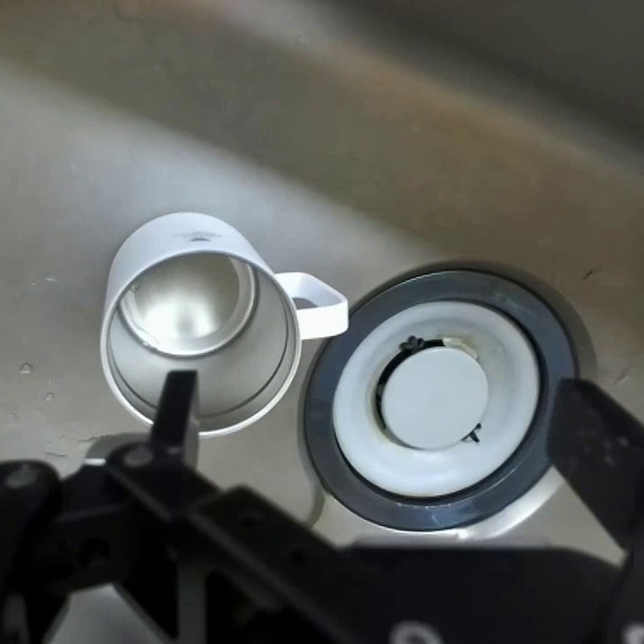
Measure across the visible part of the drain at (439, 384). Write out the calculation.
Physical span ≈ 18.5 cm
Edge pixels: (396, 528), (474, 270)
Span in pixels = √((474 − 396)² + (528 − 270)²) = 270 px
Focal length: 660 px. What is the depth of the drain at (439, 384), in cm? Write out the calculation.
Depth = focal length × physical span / span in pixels = 660 × 18.5 / 270 = 45.2 cm
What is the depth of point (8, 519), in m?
0.097
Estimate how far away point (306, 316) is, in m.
0.292
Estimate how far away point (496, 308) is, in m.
0.417
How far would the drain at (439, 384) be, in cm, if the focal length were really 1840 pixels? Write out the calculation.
Depth = focal length × physical span / span in pixels = 1840 × 18.5 / 270 = 126.1 cm
